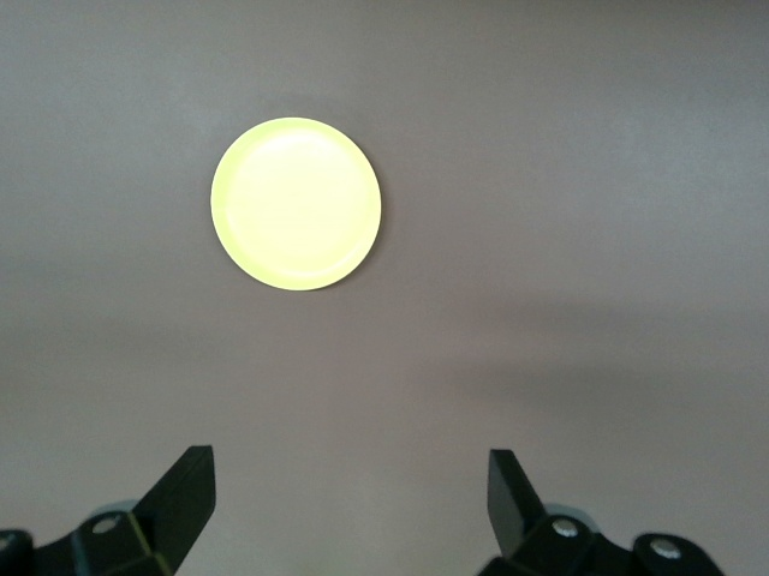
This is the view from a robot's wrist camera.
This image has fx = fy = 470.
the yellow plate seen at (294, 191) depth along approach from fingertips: 36.8 centimeters
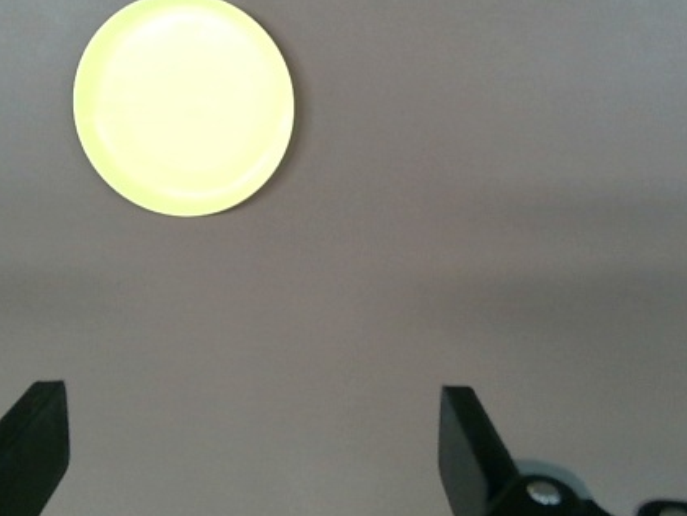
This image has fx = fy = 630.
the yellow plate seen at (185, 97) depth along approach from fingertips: 38.3 centimeters
